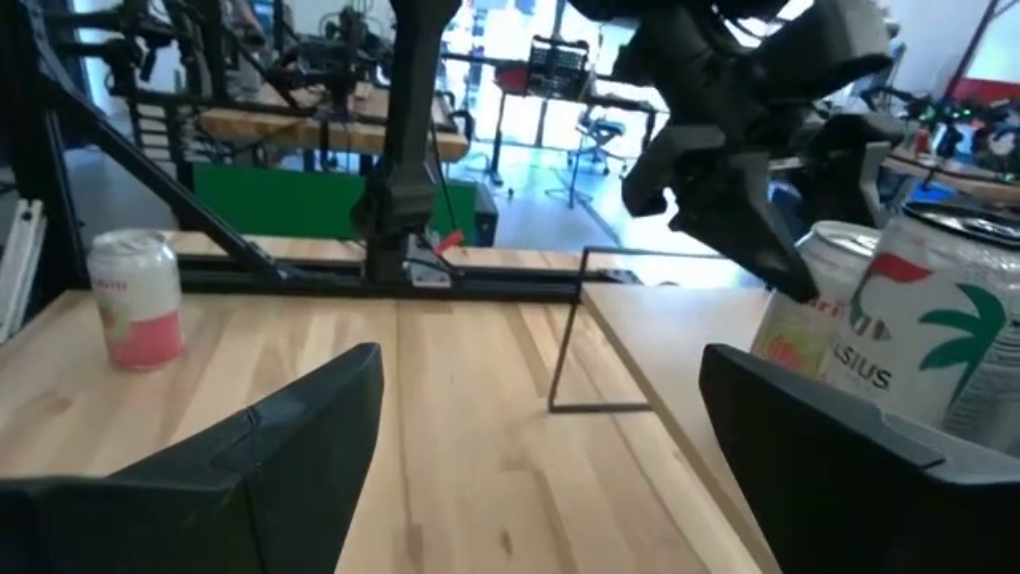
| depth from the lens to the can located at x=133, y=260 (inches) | 18 |
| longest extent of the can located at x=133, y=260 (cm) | 13 |
